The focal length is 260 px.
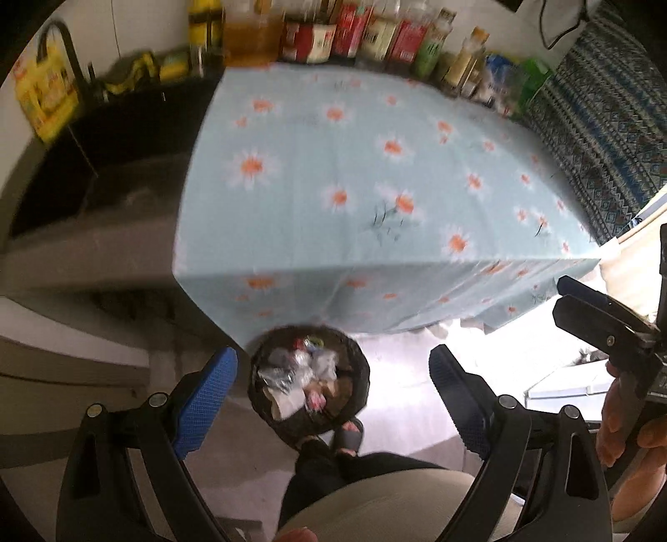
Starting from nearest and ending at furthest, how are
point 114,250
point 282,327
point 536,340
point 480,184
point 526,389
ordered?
point 114,250
point 480,184
point 282,327
point 526,389
point 536,340

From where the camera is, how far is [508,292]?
0.48 metres

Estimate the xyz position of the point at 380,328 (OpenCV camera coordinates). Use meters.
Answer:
(0.114, 0.124, 0.632)

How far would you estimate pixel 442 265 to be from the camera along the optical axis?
26.4 centimetres

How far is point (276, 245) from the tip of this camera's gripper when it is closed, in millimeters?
128

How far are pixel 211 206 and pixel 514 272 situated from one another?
1.418ft

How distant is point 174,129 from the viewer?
1.302ft

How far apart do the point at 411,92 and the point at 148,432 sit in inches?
22.83

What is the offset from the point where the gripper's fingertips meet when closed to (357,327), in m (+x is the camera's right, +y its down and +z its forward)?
(0.051, 0.076, 0.450)

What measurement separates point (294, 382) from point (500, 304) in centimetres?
63.7

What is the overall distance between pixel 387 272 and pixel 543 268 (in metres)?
0.34

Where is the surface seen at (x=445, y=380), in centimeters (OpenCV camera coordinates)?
(4.4, 4.1, 9.1)

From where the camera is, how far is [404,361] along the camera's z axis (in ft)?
3.67

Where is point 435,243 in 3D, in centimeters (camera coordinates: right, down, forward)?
(11.0, -3.9, 26.4)

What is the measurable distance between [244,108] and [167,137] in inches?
10.58

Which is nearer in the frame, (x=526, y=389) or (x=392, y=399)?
(x=392, y=399)

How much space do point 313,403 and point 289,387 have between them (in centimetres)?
7.1

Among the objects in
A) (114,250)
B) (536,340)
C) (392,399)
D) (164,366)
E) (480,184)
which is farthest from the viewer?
(536,340)

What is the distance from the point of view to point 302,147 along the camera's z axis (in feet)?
0.91

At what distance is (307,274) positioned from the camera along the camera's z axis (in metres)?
0.24

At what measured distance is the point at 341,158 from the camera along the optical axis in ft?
0.93

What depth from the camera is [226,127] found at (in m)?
0.27

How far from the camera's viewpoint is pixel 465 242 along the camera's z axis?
27.5 centimetres

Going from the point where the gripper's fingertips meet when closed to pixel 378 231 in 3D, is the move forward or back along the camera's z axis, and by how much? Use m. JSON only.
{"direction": "forward", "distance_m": 0.124}

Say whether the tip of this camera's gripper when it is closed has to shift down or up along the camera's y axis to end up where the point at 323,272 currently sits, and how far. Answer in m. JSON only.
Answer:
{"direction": "up", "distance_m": 0.040}

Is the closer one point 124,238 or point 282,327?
point 124,238

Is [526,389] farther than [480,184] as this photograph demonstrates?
Yes
